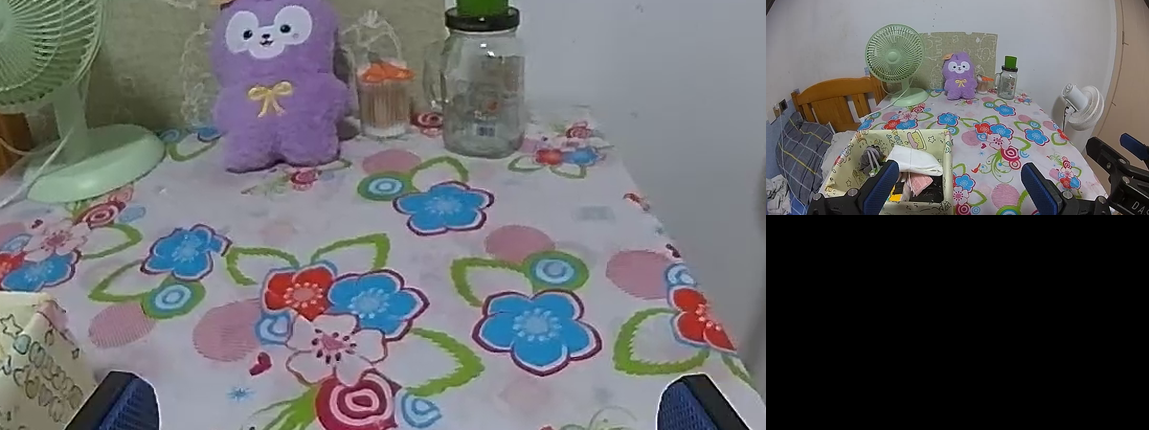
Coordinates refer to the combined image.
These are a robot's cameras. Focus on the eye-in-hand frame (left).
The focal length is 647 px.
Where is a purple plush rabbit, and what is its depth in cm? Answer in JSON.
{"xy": [278, 71], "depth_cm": 62.7}
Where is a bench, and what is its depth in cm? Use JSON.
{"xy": [517, 427], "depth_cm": 33.5}
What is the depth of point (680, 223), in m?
0.850
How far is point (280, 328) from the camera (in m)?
0.424
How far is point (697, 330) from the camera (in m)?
0.390
